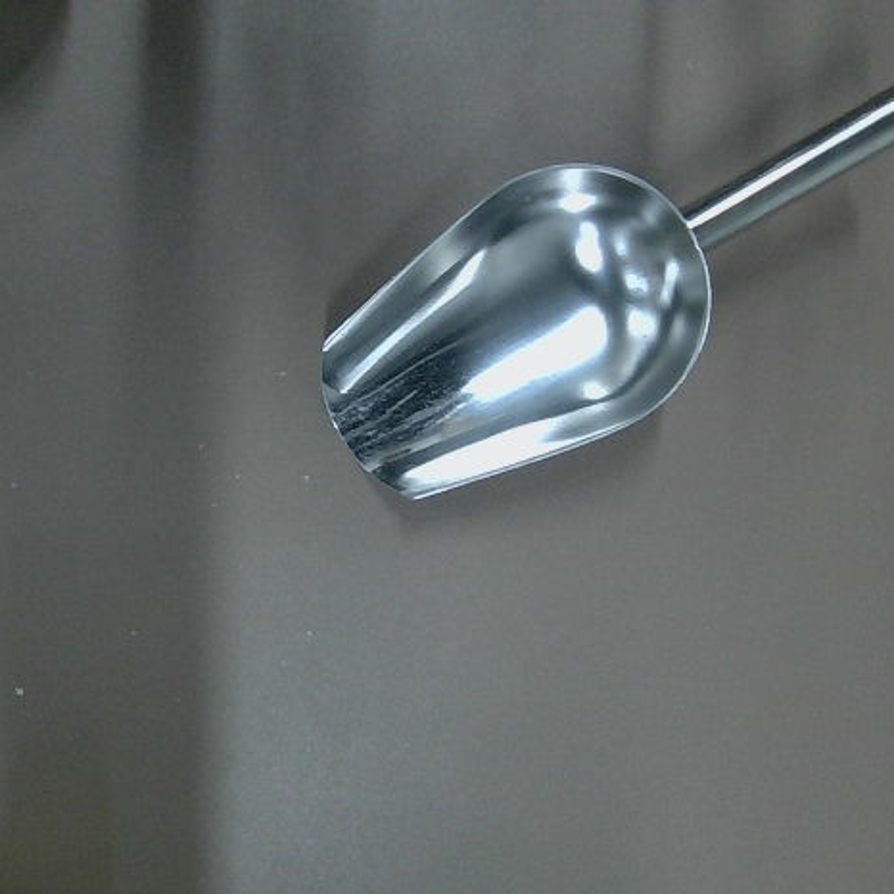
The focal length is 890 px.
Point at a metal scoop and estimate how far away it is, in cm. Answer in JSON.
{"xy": [520, 338], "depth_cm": 33.3}
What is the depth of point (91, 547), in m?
0.357
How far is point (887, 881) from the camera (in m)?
0.383
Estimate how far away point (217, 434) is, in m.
0.357
